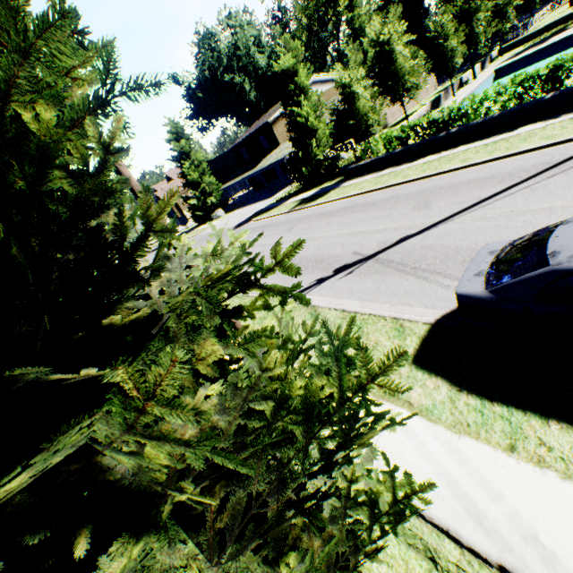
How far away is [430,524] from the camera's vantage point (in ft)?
10.8

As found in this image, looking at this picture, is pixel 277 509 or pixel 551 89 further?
pixel 551 89

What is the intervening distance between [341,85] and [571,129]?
12850 millimetres

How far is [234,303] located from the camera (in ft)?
38.0

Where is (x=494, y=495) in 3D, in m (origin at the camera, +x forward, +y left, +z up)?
(3.24, -2.35, -2.36)

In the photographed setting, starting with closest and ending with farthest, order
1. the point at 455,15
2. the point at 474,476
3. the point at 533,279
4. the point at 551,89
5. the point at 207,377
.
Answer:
the point at 207,377 < the point at 474,476 < the point at 533,279 < the point at 551,89 < the point at 455,15

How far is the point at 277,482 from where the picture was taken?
167 cm

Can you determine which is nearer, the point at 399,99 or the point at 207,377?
the point at 207,377

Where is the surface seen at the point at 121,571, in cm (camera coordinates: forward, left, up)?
(126, 73, -125)

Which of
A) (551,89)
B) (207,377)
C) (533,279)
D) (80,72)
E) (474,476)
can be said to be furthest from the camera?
(551,89)

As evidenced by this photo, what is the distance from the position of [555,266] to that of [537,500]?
2.64 metres

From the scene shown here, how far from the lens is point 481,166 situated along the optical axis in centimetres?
1109

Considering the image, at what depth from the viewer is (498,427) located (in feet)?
12.3

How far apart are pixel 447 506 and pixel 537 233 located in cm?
403

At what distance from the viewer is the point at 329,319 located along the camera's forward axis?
752cm

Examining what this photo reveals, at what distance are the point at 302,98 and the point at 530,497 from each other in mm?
24765

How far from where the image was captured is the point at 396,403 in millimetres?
4707

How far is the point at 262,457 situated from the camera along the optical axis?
174cm

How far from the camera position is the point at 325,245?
1217cm

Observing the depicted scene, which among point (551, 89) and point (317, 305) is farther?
point (551, 89)

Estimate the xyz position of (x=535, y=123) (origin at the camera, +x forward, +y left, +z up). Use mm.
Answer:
(11633, -10124, 6634)

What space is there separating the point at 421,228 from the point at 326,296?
12.7 feet

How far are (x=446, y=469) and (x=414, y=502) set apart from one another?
574 mm
